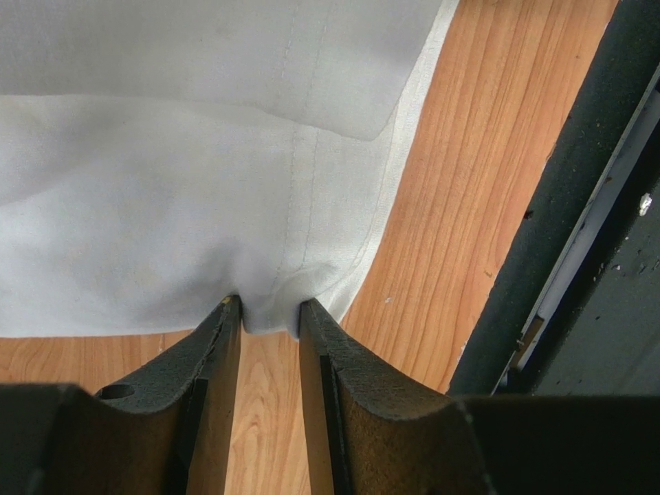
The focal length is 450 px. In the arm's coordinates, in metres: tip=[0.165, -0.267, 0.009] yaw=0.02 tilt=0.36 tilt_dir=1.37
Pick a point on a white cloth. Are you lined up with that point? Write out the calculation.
White cloth: pixel (111, 160)
Going straight down, the gripper lands at: (270, 308)
Gap right in the picture ≈ -0.043 m
Gap up in the picture ≈ 0.052 m
Picture right, in the arm's axes = (cos(yaw), sin(yaw)) = (cos(0.02), sin(0.02)) = (1.000, 0.020)
Picture up, in the arm's axes = (-sin(yaw), cos(yaw)) = (-0.020, 1.000)
Move = gap right * picture right + gap up * picture up = -0.043 * (1.000, 0.020) + 0.052 * (-0.020, 1.000) = (-0.044, 0.051) m
Target = tip + move = (0.165, -0.267) + (-0.044, 0.051) = (0.121, -0.216) m
Length of the move = sqrt((-0.044)^2 + 0.051^2) = 0.067 m
Lined up (within 0.02 m)? 0.067 >= 0.02, so no
